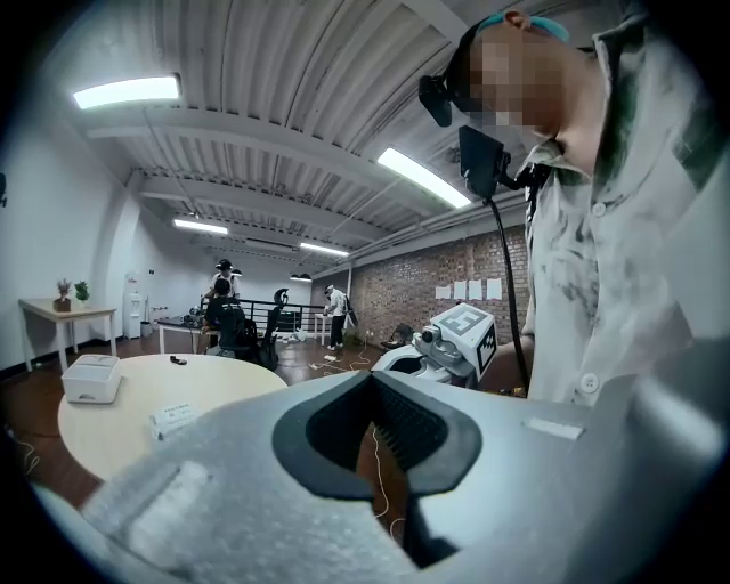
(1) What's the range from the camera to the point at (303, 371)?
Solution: 2.56 m
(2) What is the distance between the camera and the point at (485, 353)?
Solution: 0.19 m
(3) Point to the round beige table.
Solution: (233, 384)
